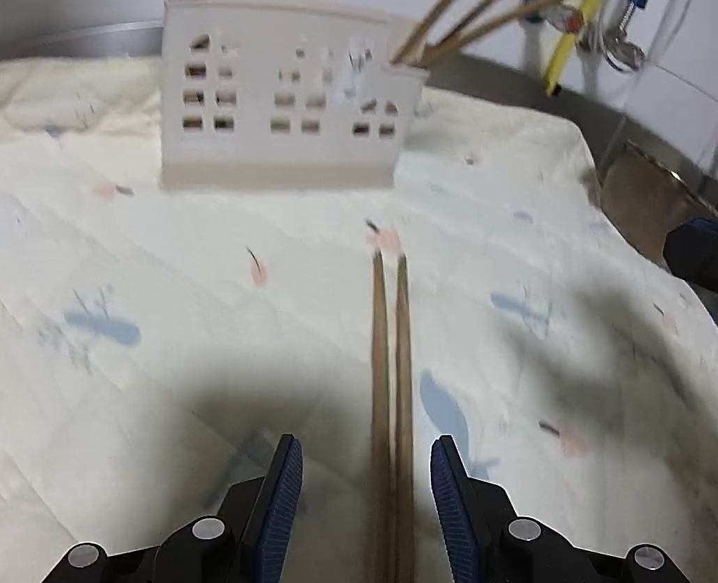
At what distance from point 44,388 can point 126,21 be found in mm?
323

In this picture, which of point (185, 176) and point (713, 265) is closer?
point (713, 265)

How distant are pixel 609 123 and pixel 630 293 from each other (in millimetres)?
371

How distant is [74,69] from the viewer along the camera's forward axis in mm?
257

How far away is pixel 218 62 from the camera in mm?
238

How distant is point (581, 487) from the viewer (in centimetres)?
17.8

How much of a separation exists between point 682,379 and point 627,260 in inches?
6.37

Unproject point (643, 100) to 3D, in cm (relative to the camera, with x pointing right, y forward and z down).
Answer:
(45.0, 52.9, -32.4)

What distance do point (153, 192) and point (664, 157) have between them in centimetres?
66.3

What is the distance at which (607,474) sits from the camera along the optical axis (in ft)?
0.610

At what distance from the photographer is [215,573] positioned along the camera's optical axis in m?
0.064

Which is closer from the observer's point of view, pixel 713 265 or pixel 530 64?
pixel 713 265

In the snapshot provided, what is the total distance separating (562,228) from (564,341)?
178 millimetres

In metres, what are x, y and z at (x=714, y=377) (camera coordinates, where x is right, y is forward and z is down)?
(0.317, 0.278, 0.066)

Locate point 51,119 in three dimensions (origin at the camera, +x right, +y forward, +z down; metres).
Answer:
(-0.258, 0.273, -0.154)

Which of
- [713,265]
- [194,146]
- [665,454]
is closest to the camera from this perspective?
[713,265]

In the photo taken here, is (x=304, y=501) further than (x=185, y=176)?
No

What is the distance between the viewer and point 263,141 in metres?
0.288

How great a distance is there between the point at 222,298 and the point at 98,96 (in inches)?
9.00

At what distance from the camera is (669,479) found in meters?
0.189

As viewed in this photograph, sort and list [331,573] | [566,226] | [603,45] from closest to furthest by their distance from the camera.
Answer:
[331,573] < [566,226] < [603,45]

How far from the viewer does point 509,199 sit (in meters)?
0.409

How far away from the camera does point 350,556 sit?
0.454ft
